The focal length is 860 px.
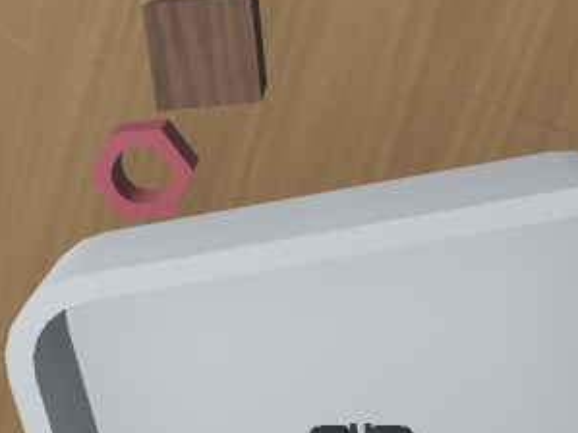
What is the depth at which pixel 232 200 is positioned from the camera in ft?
0.847

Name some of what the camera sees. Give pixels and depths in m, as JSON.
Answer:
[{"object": "cube", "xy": [205, 49], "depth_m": 0.217}, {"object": "nut", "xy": [136, 196], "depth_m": 0.250}, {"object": "tray", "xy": [416, 337], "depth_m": 0.268}]

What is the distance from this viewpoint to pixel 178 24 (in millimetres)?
215

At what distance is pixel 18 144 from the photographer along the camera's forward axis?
255 millimetres

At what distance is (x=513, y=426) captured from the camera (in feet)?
0.908
